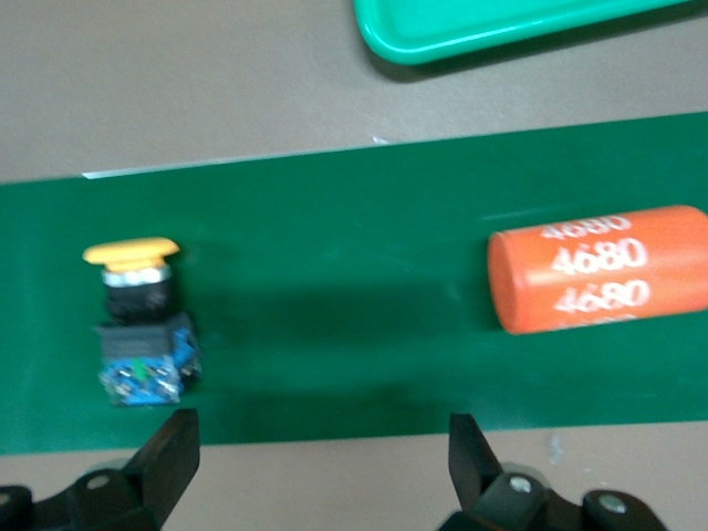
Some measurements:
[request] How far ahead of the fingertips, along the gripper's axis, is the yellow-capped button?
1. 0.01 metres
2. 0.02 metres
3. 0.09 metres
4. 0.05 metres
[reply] 4
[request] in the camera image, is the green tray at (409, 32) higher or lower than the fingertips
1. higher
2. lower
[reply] 1
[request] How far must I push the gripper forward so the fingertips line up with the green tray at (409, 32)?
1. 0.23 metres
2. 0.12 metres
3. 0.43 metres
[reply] 2
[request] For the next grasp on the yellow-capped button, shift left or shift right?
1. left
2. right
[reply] 1
